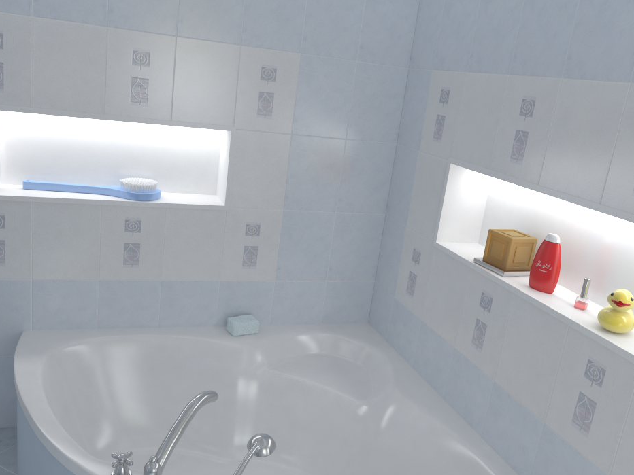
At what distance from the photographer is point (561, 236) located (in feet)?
6.69

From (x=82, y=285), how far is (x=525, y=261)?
1728mm

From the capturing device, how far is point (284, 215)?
267 centimetres

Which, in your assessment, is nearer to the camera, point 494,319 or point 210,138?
point 494,319

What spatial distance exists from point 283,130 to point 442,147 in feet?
2.19

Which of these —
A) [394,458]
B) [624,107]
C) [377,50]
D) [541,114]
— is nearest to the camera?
[624,107]

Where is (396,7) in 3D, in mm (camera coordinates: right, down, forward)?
(336, -976, 2568)

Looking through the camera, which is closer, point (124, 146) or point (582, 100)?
point (582, 100)

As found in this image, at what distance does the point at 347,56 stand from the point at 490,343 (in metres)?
1.32

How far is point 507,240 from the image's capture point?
6.77 ft

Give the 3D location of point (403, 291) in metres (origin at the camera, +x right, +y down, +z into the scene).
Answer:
(0.38, 0.24, 2.65)

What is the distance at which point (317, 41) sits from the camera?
2.50 m

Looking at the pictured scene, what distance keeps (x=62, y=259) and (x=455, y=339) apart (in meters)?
1.57

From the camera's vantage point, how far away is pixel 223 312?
107 inches

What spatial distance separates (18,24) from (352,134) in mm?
1362

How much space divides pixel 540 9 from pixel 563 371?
43.5 inches

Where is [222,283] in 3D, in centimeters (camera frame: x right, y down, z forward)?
(-42, 20, 266)

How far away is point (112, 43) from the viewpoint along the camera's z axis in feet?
7.36

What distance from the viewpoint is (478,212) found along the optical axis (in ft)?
7.98

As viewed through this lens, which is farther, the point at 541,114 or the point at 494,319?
the point at 494,319

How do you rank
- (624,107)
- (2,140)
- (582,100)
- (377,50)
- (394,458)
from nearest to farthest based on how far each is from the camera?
(624,107), (582,100), (394,458), (2,140), (377,50)

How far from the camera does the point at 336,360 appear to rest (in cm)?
273

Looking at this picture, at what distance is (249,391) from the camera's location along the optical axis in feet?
8.32
